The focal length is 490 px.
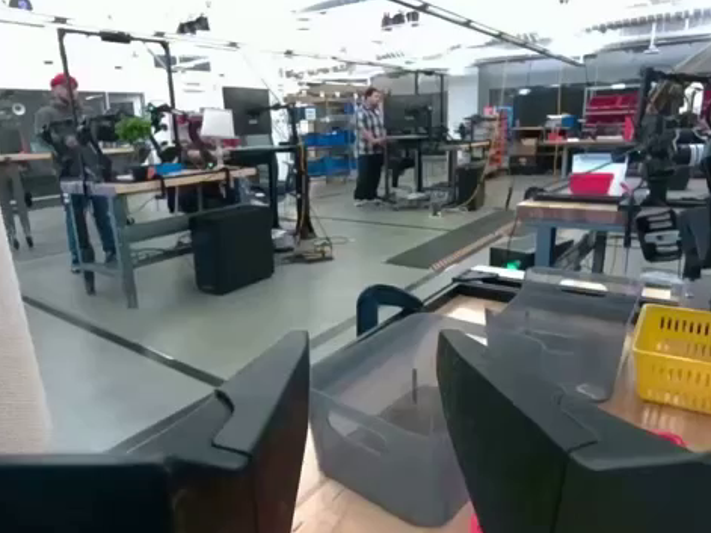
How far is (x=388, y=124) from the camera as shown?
485.4 cm

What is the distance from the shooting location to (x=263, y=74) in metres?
4.67

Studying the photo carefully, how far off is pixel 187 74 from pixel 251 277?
215.0cm

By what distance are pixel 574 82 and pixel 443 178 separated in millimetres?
1505

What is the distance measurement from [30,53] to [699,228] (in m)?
4.75

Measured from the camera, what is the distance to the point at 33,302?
329.5cm

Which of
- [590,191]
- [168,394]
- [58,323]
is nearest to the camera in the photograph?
[590,191]

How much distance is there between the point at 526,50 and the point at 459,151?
116.6 cm

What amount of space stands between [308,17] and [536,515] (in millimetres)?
5236

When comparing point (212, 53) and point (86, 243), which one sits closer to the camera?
point (86, 243)

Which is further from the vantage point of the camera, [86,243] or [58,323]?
[86,243]

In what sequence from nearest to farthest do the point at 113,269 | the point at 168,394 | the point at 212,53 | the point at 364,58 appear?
the point at 168,394
the point at 113,269
the point at 212,53
the point at 364,58

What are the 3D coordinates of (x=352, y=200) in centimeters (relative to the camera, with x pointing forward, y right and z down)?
(559.3, -4.2, -75.5)

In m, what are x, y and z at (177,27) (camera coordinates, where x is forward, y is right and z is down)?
(4.259, -1.581, -2.113)

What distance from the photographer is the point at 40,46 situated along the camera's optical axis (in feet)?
12.64

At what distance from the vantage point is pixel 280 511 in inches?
2.85

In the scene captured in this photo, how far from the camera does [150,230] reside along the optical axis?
11.034 feet

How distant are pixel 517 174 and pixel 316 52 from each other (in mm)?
2302

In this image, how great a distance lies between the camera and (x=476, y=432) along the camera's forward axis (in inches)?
3.39

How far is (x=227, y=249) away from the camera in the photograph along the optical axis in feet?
11.01

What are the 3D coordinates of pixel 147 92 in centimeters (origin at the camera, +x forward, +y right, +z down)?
(400.4, -174.1, -144.9)

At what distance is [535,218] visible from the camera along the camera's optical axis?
1631mm

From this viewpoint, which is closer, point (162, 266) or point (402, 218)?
point (162, 266)
